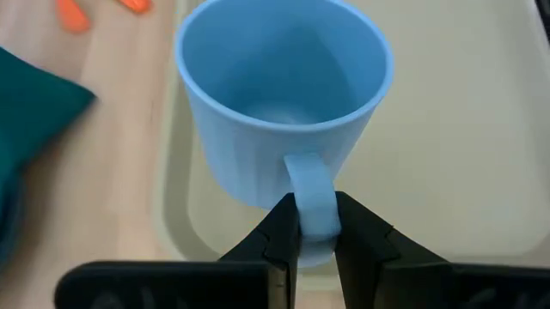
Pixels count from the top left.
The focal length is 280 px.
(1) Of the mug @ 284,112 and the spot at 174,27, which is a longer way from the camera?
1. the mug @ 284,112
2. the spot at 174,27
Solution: 2
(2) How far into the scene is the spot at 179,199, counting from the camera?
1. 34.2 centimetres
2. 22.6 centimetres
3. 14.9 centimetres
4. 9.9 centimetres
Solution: 2
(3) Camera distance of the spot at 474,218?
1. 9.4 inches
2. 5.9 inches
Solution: 1
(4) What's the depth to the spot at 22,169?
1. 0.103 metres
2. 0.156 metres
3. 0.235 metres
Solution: 3
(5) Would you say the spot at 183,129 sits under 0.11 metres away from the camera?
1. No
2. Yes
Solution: 1
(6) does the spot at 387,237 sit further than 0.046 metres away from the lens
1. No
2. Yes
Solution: 2
